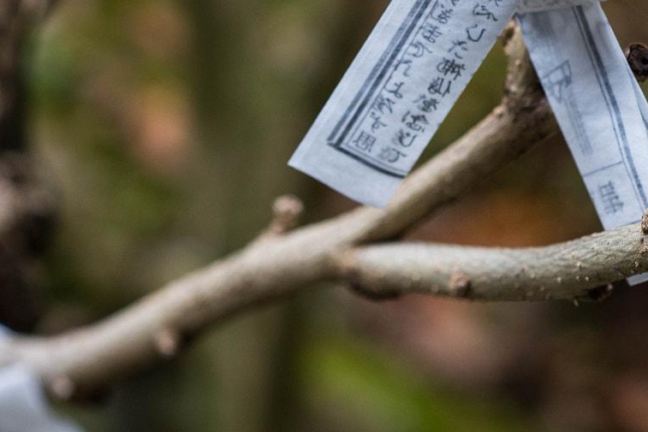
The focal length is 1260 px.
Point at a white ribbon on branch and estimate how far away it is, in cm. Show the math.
Location: (472, 21)
Endpoints: (289, 158), (605, 18)
Size in pixels = √((605 - 289)² + (158 - 18)²) = 346 px
True size ≈ 7.2 cm
Depth = focal length × true size / size in pixels = 1260 × 7.2 / 346 = 26.2 cm
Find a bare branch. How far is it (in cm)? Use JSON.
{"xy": [268, 265], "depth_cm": 33.9}
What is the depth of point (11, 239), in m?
0.469
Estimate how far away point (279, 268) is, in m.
0.336
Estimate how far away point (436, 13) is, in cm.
25.6
